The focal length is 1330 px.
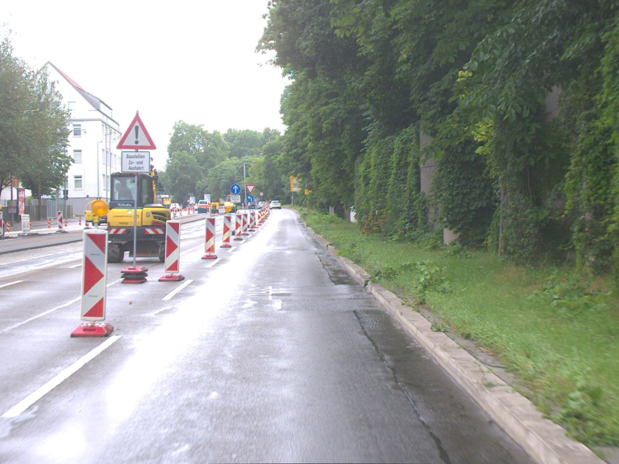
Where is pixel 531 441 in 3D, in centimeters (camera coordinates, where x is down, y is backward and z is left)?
(132, -842, -141)

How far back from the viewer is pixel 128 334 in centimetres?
1611

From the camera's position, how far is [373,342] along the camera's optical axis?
15379 mm

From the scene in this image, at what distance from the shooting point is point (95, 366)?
1305 centimetres

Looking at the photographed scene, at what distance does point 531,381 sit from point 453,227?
101 ft

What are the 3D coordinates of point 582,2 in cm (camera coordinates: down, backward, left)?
(-310, -1799, -372)

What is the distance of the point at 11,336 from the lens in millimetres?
15794

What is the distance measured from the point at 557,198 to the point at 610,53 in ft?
16.9

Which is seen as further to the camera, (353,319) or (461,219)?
(461,219)

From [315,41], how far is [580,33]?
21.8 metres

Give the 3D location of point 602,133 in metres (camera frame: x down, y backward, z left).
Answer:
(-1.41, -19.26, -4.25)

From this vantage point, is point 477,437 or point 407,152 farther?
point 407,152

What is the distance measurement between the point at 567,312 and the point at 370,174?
5341cm

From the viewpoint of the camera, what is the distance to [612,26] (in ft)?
62.9

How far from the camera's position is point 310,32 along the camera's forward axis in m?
43.6

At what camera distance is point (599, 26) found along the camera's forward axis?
1967 cm

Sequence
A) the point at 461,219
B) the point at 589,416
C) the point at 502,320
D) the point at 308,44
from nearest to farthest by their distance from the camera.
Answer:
the point at 589,416
the point at 502,320
the point at 461,219
the point at 308,44

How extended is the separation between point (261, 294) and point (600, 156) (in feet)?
22.1

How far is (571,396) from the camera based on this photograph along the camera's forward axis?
9318 mm

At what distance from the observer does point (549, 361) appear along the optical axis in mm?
11261

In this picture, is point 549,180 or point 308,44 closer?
point 549,180

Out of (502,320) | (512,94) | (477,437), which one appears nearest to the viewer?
(477,437)

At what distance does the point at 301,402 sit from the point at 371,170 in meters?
56.7
